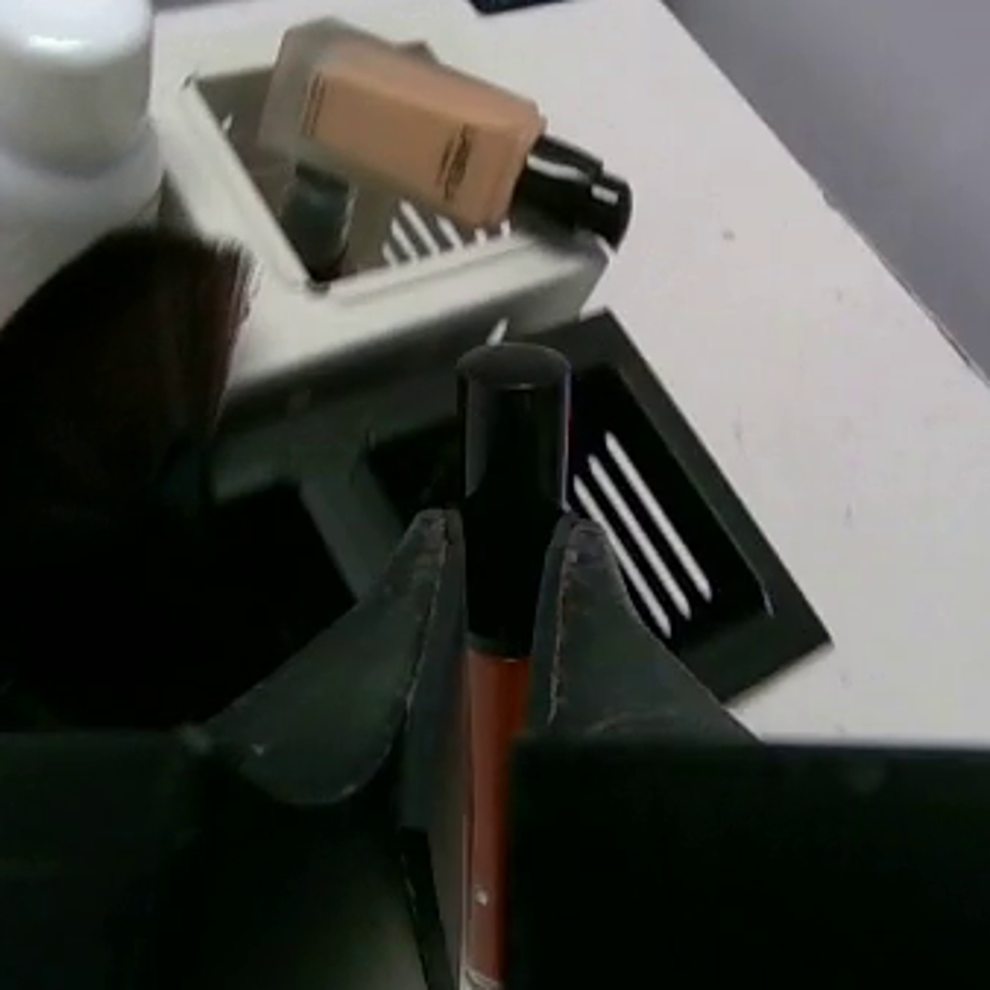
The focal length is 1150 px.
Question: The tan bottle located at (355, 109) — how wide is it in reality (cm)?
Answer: I'd estimate 3.5 cm.

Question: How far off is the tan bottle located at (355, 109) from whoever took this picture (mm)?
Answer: Roughly 297 mm from the viewpoint.

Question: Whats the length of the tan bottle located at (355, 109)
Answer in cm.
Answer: Estimated 9.9 cm.

